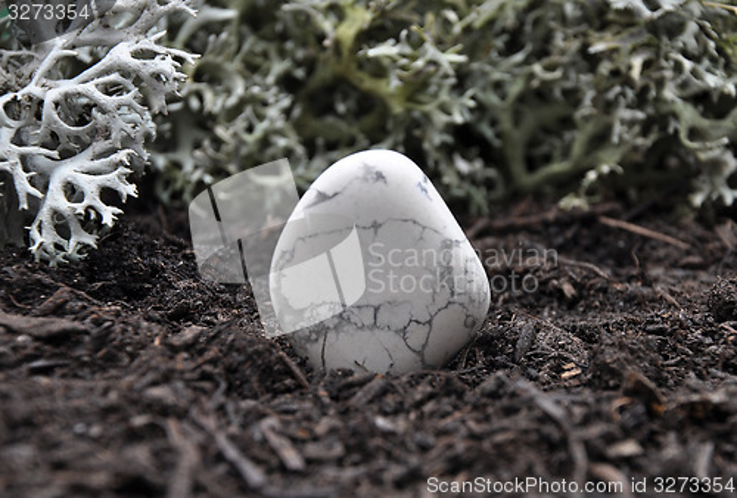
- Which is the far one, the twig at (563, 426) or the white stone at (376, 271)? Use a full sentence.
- Depth comparison of the twig at (563, 426) and the white stone at (376, 271): the farther is the white stone.
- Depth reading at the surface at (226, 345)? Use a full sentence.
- The distance between the lens and the surface at (226, 345) is 11.3 cm.
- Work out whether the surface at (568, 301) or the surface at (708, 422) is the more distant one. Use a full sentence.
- Comparing the surface at (708, 422) and the surface at (568, 301), the more distant object is the surface at (568, 301).
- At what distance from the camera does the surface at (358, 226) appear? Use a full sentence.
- Measured from the camera, the surface at (358, 226) is 12.0 cm away.
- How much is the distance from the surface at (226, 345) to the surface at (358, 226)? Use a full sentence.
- Between the surface at (226, 345) and the surface at (358, 226), the distance is 2.0 cm.
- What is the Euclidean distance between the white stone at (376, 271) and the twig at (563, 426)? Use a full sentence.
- The vector from the white stone at (376, 271) to the twig at (563, 426) has a length of 3.0 cm.
